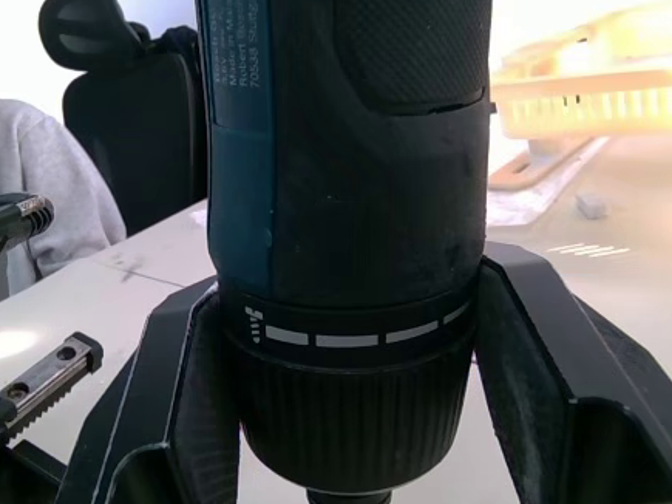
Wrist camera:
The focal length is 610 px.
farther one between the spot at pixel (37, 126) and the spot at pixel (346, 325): spot at pixel (37, 126)
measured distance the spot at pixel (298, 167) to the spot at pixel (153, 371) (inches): 1
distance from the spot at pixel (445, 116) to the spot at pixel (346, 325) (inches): 1
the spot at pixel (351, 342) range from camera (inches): 3
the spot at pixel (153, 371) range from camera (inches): 3
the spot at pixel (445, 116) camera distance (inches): 3
